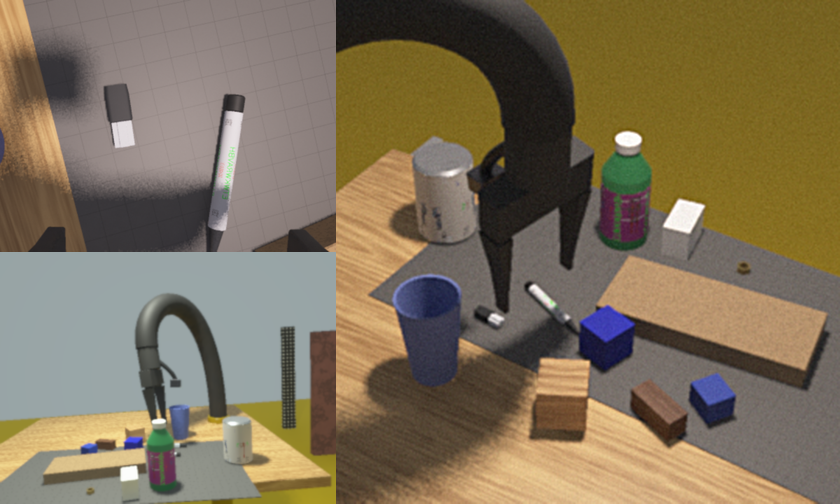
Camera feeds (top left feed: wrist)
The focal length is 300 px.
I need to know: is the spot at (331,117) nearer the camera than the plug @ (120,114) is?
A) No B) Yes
A
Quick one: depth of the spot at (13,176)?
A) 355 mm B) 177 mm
B
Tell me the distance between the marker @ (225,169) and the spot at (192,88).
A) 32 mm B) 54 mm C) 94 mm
B
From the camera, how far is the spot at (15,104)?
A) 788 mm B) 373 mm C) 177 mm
C
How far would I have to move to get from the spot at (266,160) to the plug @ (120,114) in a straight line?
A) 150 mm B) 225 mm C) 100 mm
C
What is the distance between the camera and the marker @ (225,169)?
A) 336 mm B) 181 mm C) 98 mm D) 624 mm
B
